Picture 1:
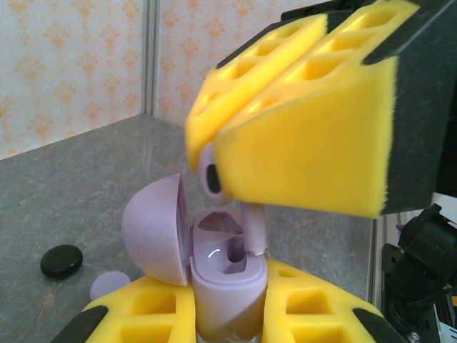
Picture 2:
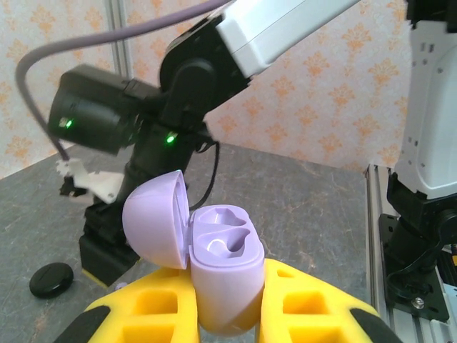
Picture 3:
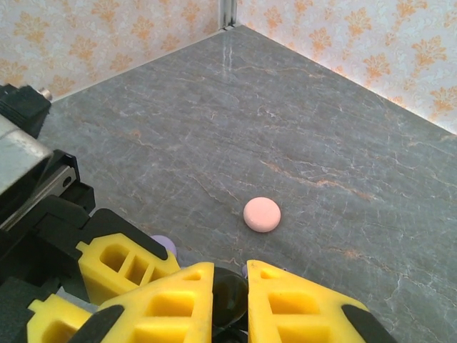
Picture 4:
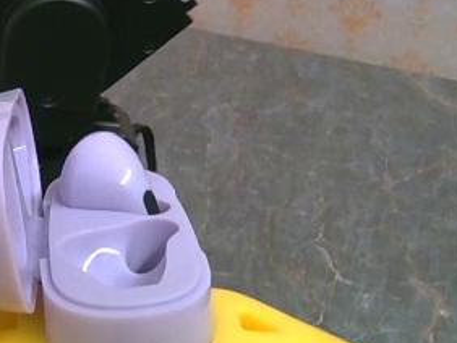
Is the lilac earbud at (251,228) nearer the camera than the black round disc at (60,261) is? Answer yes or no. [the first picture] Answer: yes
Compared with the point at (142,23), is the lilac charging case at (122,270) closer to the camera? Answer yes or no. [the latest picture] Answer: yes
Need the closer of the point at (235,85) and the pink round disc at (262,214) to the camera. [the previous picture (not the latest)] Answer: the pink round disc at (262,214)
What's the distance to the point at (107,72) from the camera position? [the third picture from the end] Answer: 24.9 cm
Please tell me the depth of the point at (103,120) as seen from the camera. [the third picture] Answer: 49.4 cm
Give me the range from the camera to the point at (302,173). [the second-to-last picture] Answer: 43.7 cm
